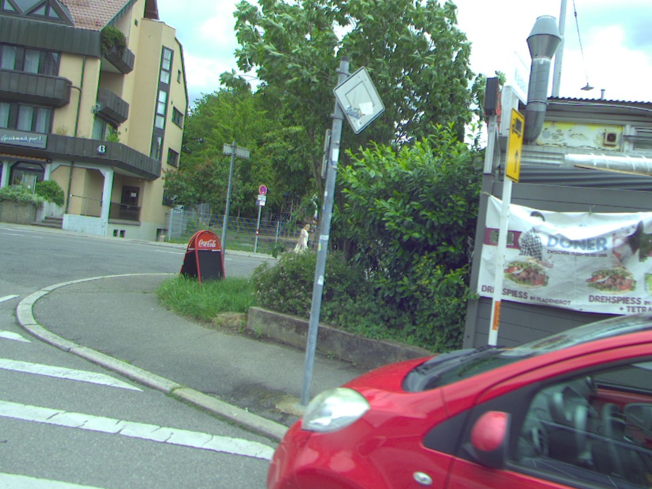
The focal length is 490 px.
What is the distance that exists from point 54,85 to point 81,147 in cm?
331

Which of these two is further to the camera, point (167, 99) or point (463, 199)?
point (167, 99)

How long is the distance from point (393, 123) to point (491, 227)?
390 cm

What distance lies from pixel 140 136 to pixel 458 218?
99.8 ft

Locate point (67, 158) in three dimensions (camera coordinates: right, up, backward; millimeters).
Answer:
(-13106, 4248, -26839)

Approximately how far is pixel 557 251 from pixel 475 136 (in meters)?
1.94

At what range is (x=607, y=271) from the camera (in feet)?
13.5

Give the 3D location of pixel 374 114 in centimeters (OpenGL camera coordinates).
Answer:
(44, 112, -433)

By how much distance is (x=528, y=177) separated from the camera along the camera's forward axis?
558 centimetres

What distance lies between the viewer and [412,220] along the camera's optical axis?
17.7 ft

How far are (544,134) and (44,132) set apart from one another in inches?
1100

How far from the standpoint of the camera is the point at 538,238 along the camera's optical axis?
4.43m

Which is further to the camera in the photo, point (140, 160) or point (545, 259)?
point (140, 160)

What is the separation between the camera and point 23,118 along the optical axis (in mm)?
27630

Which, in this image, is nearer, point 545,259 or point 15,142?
point 545,259

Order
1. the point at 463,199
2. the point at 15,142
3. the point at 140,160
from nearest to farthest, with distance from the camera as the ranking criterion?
1. the point at 463,199
2. the point at 15,142
3. the point at 140,160

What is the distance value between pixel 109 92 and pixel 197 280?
22.8m

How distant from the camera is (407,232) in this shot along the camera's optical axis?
544cm

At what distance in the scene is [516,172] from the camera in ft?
14.3

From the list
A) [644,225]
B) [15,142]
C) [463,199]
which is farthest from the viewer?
[15,142]

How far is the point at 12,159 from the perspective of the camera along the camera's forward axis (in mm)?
26727

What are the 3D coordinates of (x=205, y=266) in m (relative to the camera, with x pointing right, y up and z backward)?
(-2.02, -0.35, -8.67)

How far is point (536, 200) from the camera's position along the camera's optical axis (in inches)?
181
